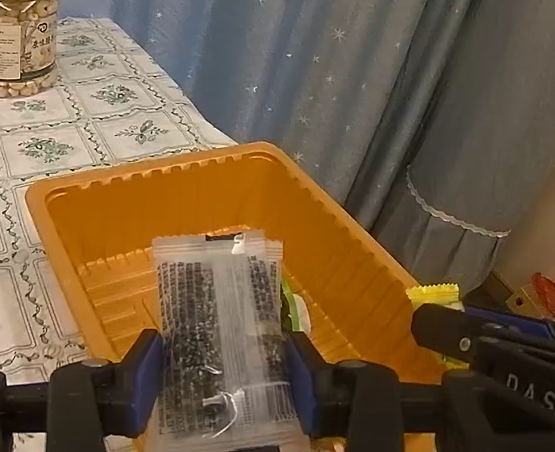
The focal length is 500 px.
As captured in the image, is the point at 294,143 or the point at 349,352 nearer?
the point at 349,352

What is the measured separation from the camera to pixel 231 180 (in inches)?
16.13

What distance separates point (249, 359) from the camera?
14.6 cm

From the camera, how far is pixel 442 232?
4.383ft

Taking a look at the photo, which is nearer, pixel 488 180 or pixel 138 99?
pixel 138 99

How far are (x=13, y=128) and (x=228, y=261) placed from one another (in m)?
0.393

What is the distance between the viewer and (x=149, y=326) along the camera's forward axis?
0.333 m

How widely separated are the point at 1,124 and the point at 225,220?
0.258m

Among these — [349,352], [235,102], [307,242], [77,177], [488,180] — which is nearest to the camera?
[77,177]

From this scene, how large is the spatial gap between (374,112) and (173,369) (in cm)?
126.4

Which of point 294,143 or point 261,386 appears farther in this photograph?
point 294,143

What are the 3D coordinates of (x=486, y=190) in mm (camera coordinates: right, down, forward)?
(552, -90, 1246)

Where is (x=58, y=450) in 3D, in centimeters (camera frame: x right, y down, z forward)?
(-3.2, 3.4, 6.6)

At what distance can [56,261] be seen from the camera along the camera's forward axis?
0.271 meters

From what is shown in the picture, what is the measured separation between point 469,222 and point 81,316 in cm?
124.9

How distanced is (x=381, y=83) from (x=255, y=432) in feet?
4.073

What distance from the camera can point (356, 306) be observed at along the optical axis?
365 mm

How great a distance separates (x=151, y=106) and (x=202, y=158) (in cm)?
19.5

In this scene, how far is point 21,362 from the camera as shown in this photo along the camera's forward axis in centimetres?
28.0

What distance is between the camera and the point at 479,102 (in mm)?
1135

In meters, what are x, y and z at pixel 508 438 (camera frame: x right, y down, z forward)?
(0.038, 0.034, 0.070)

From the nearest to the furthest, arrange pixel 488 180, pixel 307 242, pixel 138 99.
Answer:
pixel 307 242 < pixel 138 99 < pixel 488 180

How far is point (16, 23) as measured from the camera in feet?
1.461
